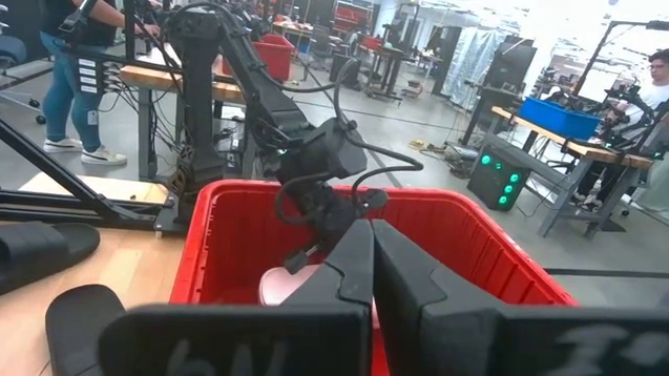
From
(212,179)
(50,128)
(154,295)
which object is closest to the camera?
(154,295)

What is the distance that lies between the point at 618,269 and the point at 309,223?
137.28 inches

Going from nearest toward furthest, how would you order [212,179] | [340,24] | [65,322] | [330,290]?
[330,290] < [65,322] < [212,179] < [340,24]

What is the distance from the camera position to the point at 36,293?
51.3 cm

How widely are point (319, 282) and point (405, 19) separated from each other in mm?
6047

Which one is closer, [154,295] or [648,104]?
[154,295]

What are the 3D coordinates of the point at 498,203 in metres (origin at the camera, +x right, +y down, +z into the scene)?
(1.657, 0.154, 3.443)

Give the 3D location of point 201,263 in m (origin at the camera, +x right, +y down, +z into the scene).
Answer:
(-0.143, 0.081, 0.368)

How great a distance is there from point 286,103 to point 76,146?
8.199 feet

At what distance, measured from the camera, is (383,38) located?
17.599 ft

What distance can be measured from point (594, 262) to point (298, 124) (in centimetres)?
341.2

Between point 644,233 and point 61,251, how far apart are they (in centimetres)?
502.1

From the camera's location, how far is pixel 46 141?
2.31 m

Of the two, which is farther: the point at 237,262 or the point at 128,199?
the point at 128,199

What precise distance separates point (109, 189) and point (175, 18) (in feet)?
1.47

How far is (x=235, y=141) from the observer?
2490mm

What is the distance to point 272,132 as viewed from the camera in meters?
0.47

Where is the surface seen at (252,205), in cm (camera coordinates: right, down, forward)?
(-12.9, 2.7, 54.4)

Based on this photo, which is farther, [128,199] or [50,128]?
[50,128]

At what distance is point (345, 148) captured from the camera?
1.460 ft

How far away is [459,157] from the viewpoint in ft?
13.74

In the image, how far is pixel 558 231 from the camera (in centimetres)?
330.3

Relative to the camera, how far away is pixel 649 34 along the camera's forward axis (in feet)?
11.45
